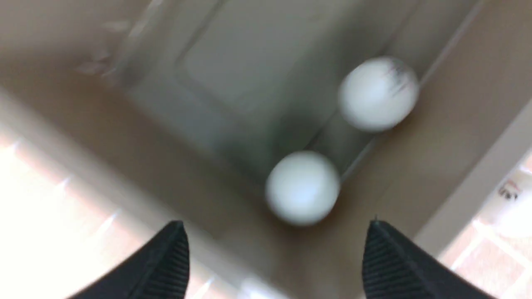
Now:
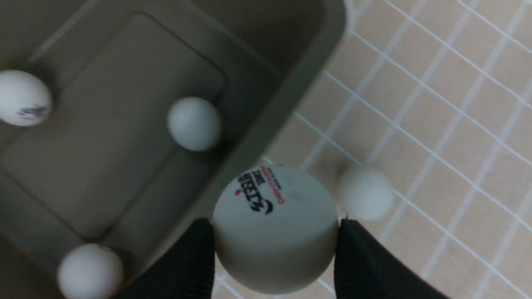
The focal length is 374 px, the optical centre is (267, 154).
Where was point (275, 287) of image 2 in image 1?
moved
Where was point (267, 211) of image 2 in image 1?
moved
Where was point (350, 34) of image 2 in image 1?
out of view
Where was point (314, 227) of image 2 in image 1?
moved
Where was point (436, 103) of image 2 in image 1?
out of view
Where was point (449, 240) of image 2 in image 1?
out of view
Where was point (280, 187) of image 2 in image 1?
moved
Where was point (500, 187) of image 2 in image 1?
out of view
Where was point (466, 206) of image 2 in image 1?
out of view
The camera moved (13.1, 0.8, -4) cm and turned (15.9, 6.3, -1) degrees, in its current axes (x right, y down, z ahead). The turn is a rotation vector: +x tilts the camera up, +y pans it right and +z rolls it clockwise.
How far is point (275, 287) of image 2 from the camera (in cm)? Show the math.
Match in image 1: it moved, so can't triangulate
Depth by eye ≈ 10.5 cm
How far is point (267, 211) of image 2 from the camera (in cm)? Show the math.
Match in image 1: it moved, so can't triangulate
Depth by eye ≈ 10.3 cm
